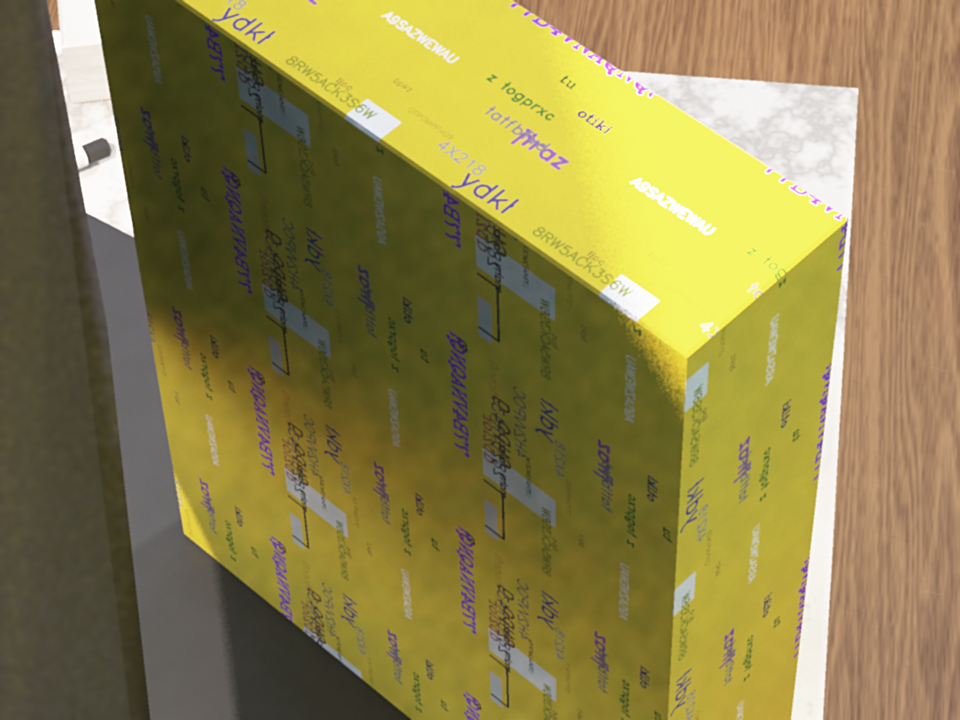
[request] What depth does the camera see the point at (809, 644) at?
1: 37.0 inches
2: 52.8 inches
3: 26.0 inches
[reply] 1
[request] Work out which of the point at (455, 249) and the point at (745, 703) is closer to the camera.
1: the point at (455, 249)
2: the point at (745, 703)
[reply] 1
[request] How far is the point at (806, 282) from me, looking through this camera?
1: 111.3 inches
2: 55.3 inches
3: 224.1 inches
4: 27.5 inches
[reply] 4
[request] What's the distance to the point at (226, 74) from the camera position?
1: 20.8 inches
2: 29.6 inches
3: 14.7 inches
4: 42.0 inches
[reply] 2
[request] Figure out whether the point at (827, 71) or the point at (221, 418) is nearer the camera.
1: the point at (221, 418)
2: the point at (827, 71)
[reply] 1
